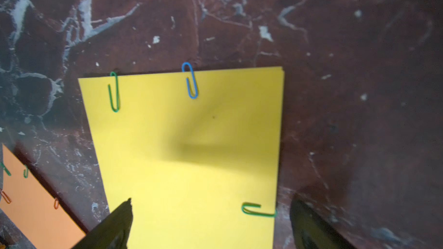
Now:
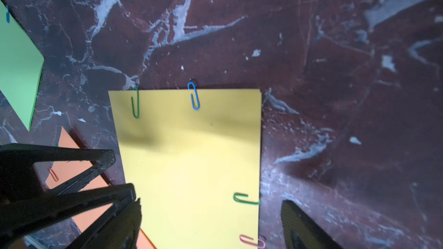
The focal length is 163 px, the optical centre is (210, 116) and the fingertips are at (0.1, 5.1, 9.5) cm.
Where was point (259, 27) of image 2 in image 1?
[153, 13]
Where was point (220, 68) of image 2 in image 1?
[129, 59]
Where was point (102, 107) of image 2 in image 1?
[36, 117]
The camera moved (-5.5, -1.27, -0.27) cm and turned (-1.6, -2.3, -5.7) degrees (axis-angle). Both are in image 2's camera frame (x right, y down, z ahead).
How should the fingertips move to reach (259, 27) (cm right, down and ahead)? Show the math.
Same point in image 1: (153, 13)
Lens distortion: small
Corrected for the turn = (153, 13) rotated by (1.6, 2.3, 5.7) degrees = (170, 3)
Parallax in x = 170 - 259 = -89 px
Pixels from centre = 170 - 210 = -40 px
Depth = (focal length * move right - pixels from centre * move ahead) / parallax = (163 * (-5.5) - (-40) * (-0.27)) / (-89) = (-896.5 - 10.8) / (-89) = -907.3 / (-89) = 10.2 cm
Right of the camera ~ 3.0 cm
Down from the camera ~ -5.2 cm
Offset = (right, down, depth) - fingertips = (3.0, -5.2, 10.2) - (0.1, 5.1, 9.5) = (2.9, -10.3, 0.7) cm
Between the fingers? no
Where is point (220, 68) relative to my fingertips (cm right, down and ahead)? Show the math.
Same point in image 1: (129, 59)
Lens distortion: small
Corrected for the turn = (129, 59) rotated by (1.6, 2.3, 5.7) degrees = (142, 48)
Parallax in x = 142 - 220 = -78 px
Pixels from centre = 142 - 210 = -68 px
Depth = (focal length * move right - pixels from centre * move ahead) / parallax = (163 * (-5.5) - (-68) * (-0.27)) / (-78) = (-896.5 - 18.36) / (-78) = -914.86 / (-78) = 11.7 cm
Right of the camera ~ 0.7 cm
Down from the camera ~ -3.2 cm
Offset = (right, down, depth) - fingertips = (0.7, -3.2, 11.7) - (0.1, 5.1, 9.5) = (0.6, -8.3, 2.2) cm
Between the fingers? no
